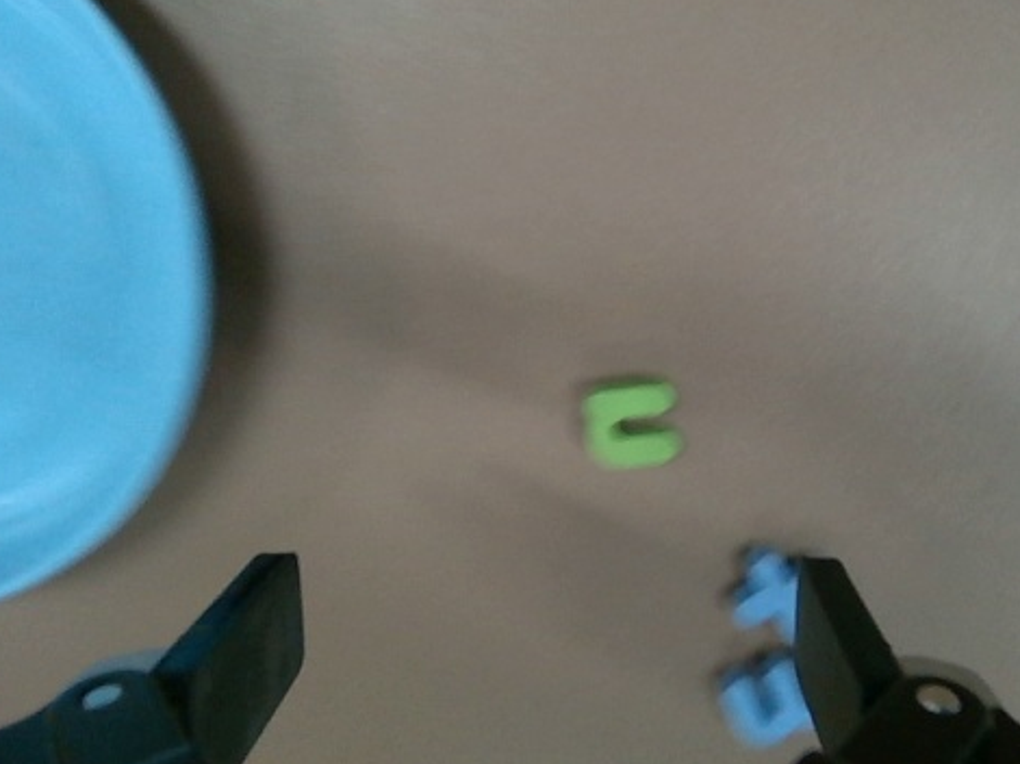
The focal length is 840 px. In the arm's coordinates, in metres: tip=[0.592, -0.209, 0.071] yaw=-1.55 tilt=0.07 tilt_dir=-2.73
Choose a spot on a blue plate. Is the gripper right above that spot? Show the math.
Blue plate: pixel (53, 222)
Going straight down, the gripper lands at: (558, 459)
Offset right in the image ~ -0.134 m
Offset up in the image ~ 0.072 m
Image right, in the arm's axes = (cos(yaw), sin(yaw)) = (cos(-1.55), sin(-1.55)) = (0.021, -1.000)
Image up, in the arm's axes = (-sin(yaw), cos(yaw)) = (1.000, 0.021)
Move = offset right * image right + offset up * image up = -0.134 * (0.021, -1.000) + 0.072 * (1.000, 0.021) = (0.069, 0.136) m
Target = tip + move = (0.592, -0.209) + (0.069, 0.136) = (0.661, -0.073) m
Distance to move = sqrt(0.069**2 + 0.136**2) = 0.153 m
Lined up (within 0.02 m)? 0.153 >= 0.02, so no
